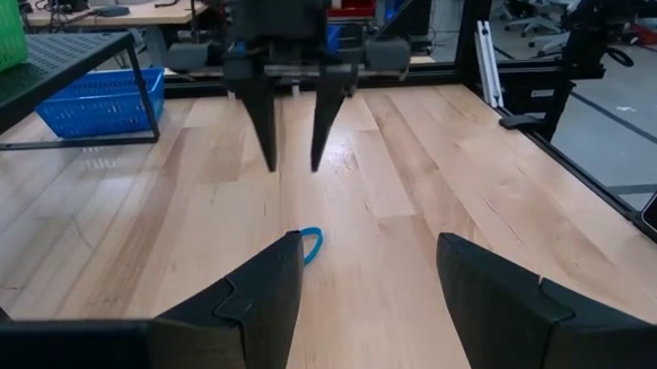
Input: Which way should the end effector shift to line up with the green basket at (1,47), left or right?
1: left 2: right
Output: 1: left
Input: How far off is the green basket at (1,47) from whoever took this picture?
1: 50cm 2: 29cm 3: 151cm 4: 87cm
Output: 2: 29cm
